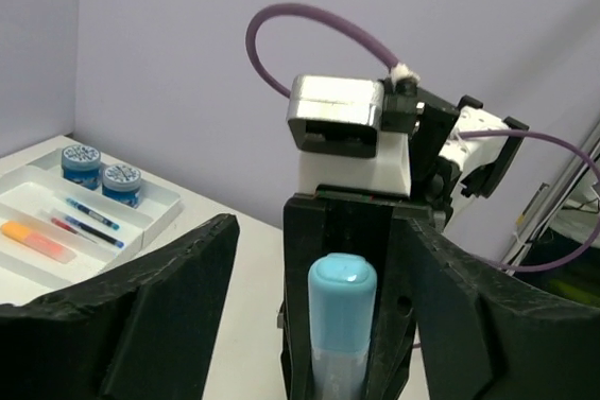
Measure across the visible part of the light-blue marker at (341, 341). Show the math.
Real size ≈ 2.2 cm
Edges: (311, 341), (369, 341)
Size in pixels = 369 - 311 = 58 px
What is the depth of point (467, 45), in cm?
69.1
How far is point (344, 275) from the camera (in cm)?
14.4
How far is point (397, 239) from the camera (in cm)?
19.7
